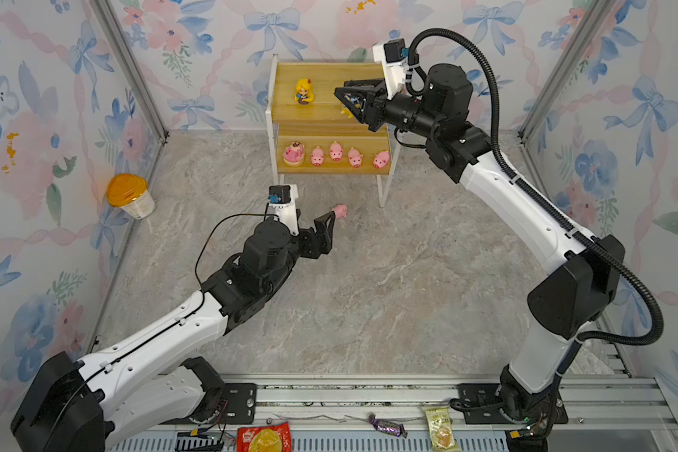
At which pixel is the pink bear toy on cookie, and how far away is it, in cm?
(293, 155), 92.4 cm
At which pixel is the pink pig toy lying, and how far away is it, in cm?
(355, 158), 92.8 cm
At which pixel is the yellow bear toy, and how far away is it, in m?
(304, 86), 0.787 m
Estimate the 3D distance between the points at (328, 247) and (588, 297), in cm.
39.3
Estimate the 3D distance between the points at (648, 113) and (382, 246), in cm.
64.6
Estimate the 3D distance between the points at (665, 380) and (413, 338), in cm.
49.5
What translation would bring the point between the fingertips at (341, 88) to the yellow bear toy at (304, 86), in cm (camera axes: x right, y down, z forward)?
-7.2, -2.2, 7.9
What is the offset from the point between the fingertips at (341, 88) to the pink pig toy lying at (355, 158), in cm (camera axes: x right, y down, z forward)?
4.6, 12.2, 22.0
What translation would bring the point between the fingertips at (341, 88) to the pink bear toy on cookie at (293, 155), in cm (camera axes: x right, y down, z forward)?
-10.5, 11.3, 21.6
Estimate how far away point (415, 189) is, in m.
1.099
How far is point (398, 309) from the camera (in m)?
0.884
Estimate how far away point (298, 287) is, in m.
0.912
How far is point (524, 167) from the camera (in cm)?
115.7
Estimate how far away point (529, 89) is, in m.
1.138
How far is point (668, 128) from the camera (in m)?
0.761
